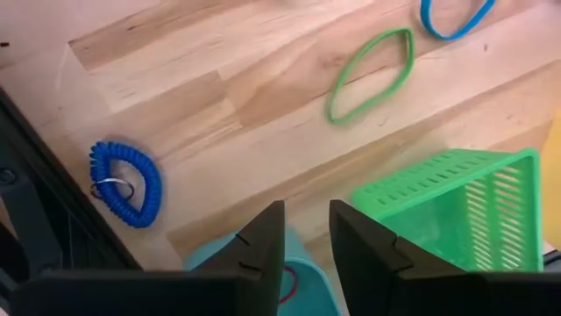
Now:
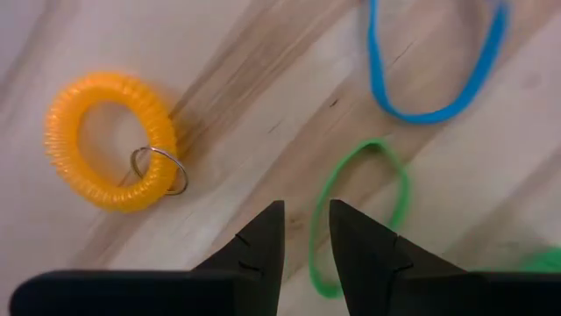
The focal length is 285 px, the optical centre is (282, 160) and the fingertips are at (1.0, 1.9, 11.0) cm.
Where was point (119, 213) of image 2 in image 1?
out of view
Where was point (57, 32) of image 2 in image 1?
out of view
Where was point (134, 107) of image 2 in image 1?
out of view
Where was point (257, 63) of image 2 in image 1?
out of view
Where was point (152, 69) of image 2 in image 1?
out of view
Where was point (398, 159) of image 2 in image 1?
[414, 50]
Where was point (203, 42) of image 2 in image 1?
out of view
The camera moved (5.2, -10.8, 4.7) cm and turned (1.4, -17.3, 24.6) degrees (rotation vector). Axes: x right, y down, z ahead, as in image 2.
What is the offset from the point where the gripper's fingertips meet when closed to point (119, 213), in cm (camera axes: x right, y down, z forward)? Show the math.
Match in image 1: out of view, so can't triangulate
Depth ≈ 12.4 cm
Right of the camera = (x - centre x) · depth / focal length = (119 - 282) · 12.4 / 285 = -7.1 cm
Down from the camera = (y - centre y) · depth / focal length = (213 - 160) · 12.4 / 285 = 2.3 cm
From the fingertips = (right, down, depth) - fingertips = (-7.1, 2.3, 12.4) - (1.0, 1.9, 11.0) = (-8.1, 0.4, 1.4) cm
Is that point where the fingertips would close? no
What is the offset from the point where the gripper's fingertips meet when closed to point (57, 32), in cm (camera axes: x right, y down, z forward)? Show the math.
Match in image 1: out of view, so can't triangulate
Depth ≈ 10.4 cm
Right of the camera = (x - centre x) · depth / focal length = (57 - 282) · 10.4 / 285 = -8.2 cm
Down from the camera = (y - centre y) · depth / focal length = (32 - 160) · 10.4 / 285 = -4.7 cm
From the fingertips = (right, down, depth) - fingertips = (-8.2, -4.7, 10.4) - (1.0, 1.9, 11.0) = (-9.2, -6.6, -0.6) cm
Is that point where the fingertips would close? no
